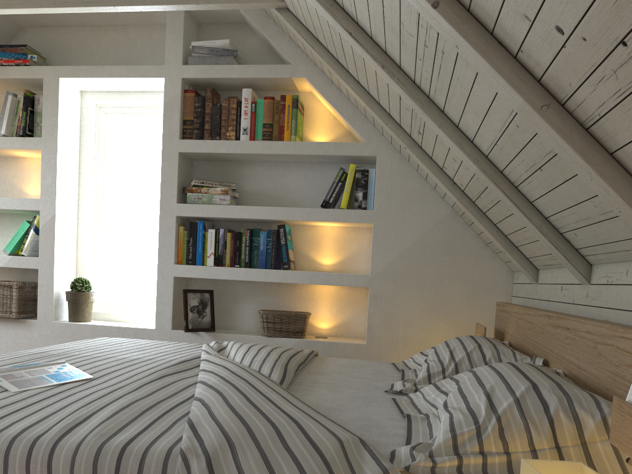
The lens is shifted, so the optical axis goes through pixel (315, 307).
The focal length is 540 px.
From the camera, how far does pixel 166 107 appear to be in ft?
9.34

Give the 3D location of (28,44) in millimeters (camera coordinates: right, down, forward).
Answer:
(-1681, -1538, 3168)

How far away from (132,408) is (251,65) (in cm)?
215

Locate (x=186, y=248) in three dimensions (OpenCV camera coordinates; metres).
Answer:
(-0.70, -0.32, 2.91)

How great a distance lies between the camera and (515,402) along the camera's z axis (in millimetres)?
1011

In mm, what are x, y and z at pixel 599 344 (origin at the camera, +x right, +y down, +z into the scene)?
(611, 79, 1169)

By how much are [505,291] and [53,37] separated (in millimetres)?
2900

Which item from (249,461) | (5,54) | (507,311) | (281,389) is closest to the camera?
(249,461)

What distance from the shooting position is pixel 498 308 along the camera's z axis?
93.2 inches

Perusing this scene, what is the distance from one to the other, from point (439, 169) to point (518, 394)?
4.45 feet

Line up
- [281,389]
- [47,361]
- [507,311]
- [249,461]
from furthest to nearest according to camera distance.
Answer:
1. [507,311]
2. [47,361]
3. [281,389]
4. [249,461]

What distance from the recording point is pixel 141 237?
329 centimetres

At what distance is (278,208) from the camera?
9.12 feet

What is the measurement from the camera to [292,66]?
274 cm

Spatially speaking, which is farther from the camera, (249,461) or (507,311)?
(507,311)

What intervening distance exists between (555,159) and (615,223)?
0.19 m

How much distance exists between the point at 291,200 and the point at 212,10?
3.46 feet

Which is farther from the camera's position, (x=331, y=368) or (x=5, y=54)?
(x=5, y=54)

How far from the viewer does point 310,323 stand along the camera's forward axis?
2.99 metres

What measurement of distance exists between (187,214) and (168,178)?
0.22 m

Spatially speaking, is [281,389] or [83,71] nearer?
[281,389]

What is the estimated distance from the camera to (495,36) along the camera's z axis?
99 cm

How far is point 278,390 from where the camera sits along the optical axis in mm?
1276
